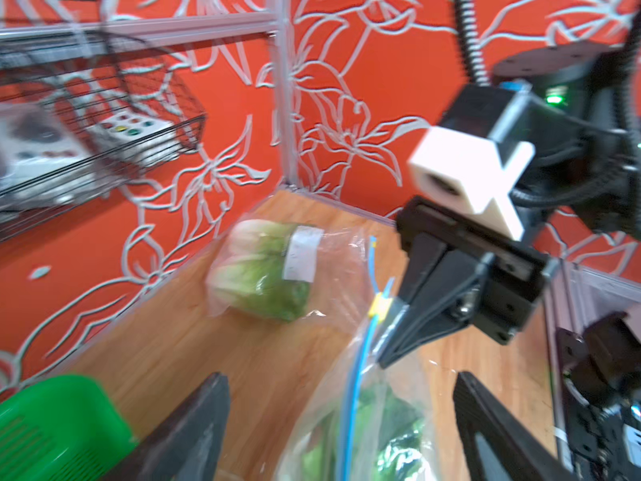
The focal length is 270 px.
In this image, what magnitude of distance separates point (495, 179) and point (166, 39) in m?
0.534

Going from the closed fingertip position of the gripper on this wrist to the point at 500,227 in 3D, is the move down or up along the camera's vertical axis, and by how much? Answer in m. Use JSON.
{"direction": "up", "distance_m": 0.055}

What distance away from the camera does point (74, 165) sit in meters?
0.275

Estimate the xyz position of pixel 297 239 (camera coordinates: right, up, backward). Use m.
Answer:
(-0.041, 0.004, -0.515)

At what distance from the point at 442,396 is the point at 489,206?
1.232ft

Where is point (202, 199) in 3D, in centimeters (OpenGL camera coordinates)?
(-26.6, 8.8, -63.8)

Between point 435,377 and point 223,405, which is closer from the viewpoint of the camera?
point 223,405

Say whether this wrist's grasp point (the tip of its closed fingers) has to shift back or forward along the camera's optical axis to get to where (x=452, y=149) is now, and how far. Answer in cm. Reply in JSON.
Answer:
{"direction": "forward", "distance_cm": 2.0}

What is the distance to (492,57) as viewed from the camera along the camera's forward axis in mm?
473

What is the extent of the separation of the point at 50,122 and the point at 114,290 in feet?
1.052

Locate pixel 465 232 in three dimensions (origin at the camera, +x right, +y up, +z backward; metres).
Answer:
(0.099, 0.005, -0.176)

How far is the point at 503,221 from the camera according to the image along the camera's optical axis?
0.146 m

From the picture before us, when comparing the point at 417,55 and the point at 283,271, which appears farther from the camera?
the point at 417,55

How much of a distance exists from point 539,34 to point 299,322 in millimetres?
637

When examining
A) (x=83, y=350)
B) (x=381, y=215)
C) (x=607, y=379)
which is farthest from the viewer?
(x=381, y=215)

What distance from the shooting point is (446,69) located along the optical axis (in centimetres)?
52.0

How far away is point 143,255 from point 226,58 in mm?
411

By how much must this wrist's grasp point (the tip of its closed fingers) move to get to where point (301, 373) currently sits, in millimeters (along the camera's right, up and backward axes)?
(-36, -153, -348)

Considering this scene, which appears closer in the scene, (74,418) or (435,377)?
(74,418)

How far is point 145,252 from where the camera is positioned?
1.835 feet

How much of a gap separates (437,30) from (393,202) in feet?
1.258

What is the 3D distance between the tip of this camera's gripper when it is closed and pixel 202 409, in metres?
0.045

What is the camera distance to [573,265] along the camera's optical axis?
0.584 meters

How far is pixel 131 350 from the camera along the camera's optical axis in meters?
0.484

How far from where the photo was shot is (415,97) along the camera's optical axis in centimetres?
57.7

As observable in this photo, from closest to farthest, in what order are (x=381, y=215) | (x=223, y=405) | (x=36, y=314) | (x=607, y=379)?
(x=223, y=405), (x=607, y=379), (x=36, y=314), (x=381, y=215)

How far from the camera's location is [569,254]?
1.917 feet
